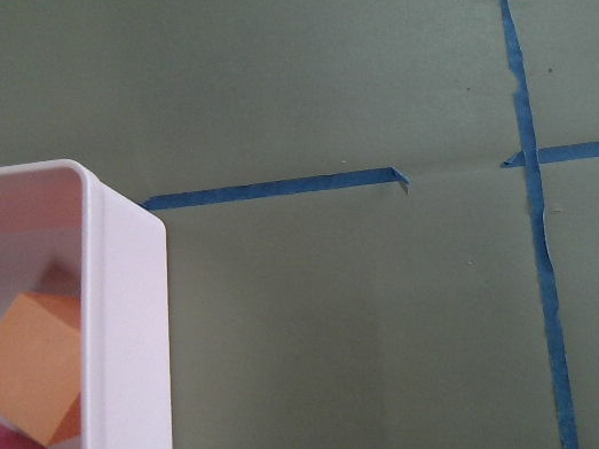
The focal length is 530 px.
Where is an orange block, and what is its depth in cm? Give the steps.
Pixel: (39, 327)
Endpoints: (40, 293), (40, 442)
Size in pixels = 442 - 293 = 149 px
Real size ≈ 8.2 cm
Depth = focal length · real size / size in pixels = 530 · 8.2 / 149 = 29.2 cm
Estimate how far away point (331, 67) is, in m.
0.369
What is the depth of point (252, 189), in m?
0.361
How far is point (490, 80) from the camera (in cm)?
35.7
